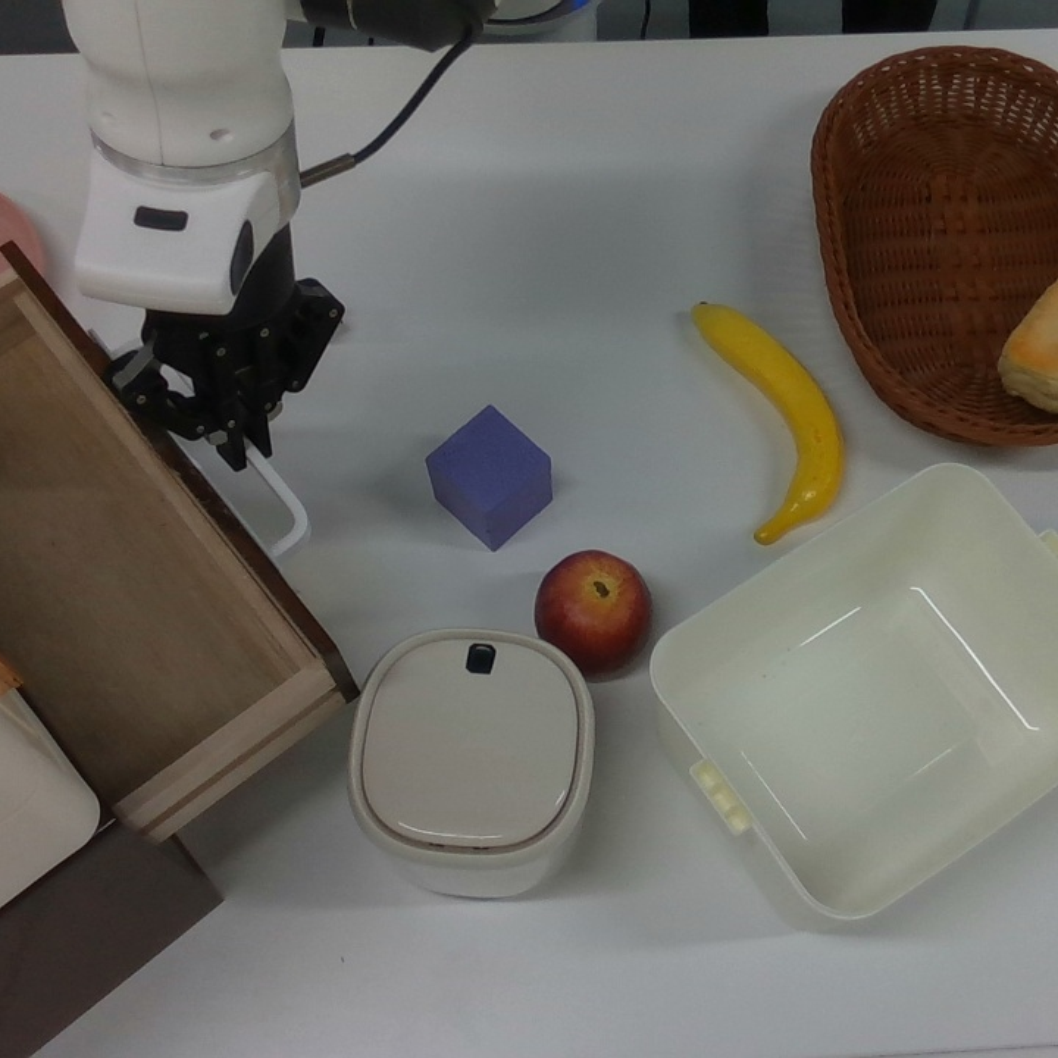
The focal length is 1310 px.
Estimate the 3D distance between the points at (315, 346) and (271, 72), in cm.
19.5
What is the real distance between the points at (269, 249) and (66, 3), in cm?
13.9
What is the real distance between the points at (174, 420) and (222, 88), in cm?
21.0
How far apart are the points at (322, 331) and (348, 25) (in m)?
0.173
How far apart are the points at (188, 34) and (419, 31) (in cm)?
12.0
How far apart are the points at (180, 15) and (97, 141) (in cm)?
8.8
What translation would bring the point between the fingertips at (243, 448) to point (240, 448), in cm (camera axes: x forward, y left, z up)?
-2.1, -0.4, -0.1
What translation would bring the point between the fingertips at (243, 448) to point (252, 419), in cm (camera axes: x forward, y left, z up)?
-2.1, -1.1, 1.5
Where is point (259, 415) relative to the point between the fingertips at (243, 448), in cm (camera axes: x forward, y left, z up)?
-2.9, -1.7, 1.7
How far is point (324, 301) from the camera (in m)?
0.706
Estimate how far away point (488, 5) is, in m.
0.587
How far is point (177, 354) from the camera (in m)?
0.656
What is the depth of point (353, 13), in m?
0.583
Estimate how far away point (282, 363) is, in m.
0.728
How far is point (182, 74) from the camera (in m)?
0.514
